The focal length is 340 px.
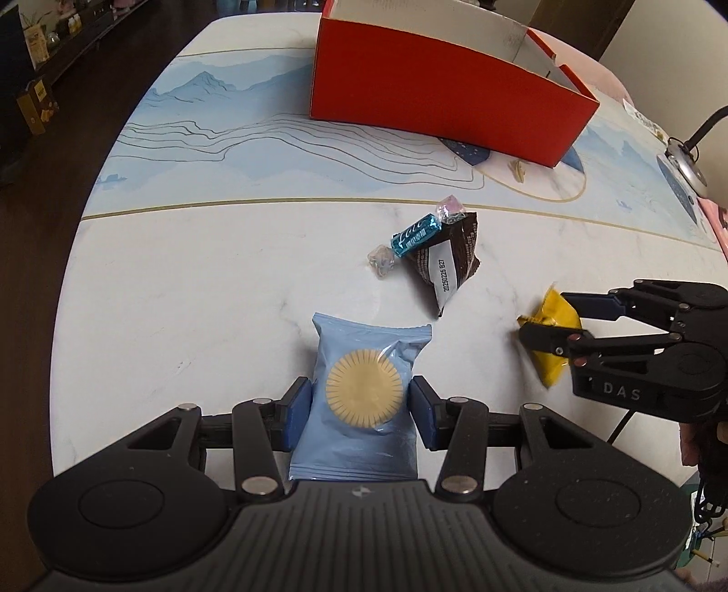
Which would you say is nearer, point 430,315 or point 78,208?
point 430,315

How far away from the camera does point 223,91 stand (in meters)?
0.295

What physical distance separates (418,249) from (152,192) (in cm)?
21.4

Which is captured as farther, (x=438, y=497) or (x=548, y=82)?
(x=548, y=82)

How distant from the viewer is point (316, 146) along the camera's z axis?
0.897 feet

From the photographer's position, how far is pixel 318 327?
16.2cm

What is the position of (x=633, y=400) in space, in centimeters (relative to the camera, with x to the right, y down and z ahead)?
(12.7, 4.5, 11.5)

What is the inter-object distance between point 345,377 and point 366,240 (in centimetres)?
12.1

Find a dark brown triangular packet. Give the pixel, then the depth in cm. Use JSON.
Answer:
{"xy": [448, 267], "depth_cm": 20.6}

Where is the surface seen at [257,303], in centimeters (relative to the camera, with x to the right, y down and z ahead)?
(-6.4, -0.1, 20.6)

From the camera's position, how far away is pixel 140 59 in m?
1.532

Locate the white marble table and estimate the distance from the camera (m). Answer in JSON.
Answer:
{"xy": [205, 296], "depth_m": 0.202}

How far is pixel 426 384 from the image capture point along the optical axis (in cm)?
14.0

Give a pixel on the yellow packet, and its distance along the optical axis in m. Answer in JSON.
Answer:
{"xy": [556, 309], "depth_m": 0.213}

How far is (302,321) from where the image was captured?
20.7 centimetres

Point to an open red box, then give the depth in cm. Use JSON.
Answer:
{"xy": [437, 87], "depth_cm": 25.0}

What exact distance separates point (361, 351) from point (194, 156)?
228 mm

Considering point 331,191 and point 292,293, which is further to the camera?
point 331,191

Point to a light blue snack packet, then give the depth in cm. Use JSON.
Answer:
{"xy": [360, 364], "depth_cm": 14.9}

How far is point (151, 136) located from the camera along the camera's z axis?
0.833 ft

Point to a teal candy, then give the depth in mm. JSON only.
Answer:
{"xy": [417, 235], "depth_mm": 211}

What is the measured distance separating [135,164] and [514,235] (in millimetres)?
342

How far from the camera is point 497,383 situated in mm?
211
